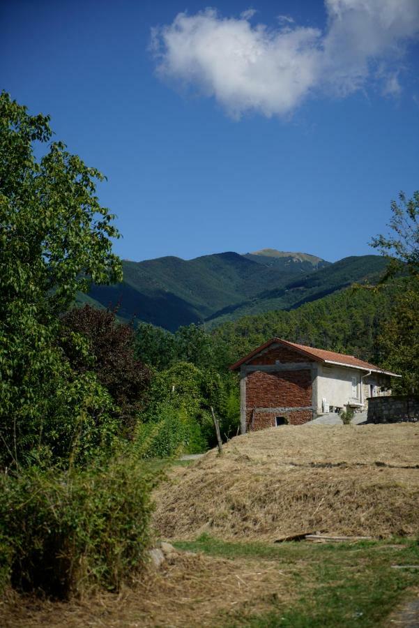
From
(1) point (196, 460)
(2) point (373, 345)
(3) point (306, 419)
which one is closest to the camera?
(1) point (196, 460)

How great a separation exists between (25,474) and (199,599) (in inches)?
82.5

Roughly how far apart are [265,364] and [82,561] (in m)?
31.3

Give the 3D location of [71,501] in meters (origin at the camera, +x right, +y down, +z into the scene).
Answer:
(-1.31, 1.77, 6.15)

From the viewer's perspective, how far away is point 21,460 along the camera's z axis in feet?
37.8

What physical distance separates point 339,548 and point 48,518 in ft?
15.9

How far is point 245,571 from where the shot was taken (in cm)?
732

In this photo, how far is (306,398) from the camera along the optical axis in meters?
35.4

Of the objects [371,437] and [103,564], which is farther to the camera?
[371,437]

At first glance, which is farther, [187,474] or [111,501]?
[187,474]

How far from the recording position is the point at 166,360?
70188 mm

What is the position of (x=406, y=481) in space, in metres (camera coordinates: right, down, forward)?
(3.63, 3.09, 12.00)

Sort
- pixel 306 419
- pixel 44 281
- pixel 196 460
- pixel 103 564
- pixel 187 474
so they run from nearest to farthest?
pixel 103 564 → pixel 44 281 → pixel 187 474 → pixel 196 460 → pixel 306 419

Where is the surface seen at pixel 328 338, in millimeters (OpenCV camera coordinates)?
(14326, 2890, 78125)

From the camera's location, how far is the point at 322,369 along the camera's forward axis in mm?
35688

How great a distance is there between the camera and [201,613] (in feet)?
19.4

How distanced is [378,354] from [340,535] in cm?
4642

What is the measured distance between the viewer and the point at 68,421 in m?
11.9

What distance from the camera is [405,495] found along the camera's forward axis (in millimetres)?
11234

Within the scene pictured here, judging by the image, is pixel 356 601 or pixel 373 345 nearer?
pixel 356 601

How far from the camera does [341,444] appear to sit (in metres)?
19.7

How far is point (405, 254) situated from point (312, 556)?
26.0 feet

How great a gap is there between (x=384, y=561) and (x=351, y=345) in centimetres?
6897
